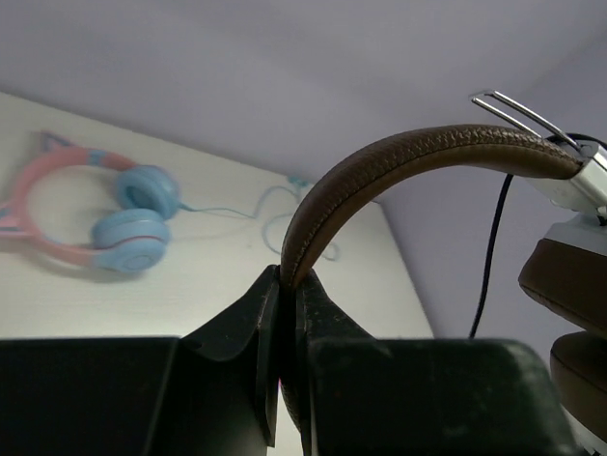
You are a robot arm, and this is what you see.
Compare the depth of pixel 65,30 and pixel 396,81. Which is farther?
Answer: pixel 396,81
Compare the depth of pixel 70,158 and pixel 208,235. Which is farther?
Answer: pixel 208,235
Compare the depth of pixel 336,83 and pixel 120,66. Which is farther?
Answer: pixel 336,83
Find the depth of pixel 417,24. In centimeters, please. Digits only.
Answer: 59.1
What is the true 3D distance from pixel 65,30 to pixel 208,235? In centimeters, please. Digits only.
Answer: 32.1
In the actual world, pixel 396,81 is how far from pixel 336,83? In centimeters, please. Digits only.
Answer: 11.6
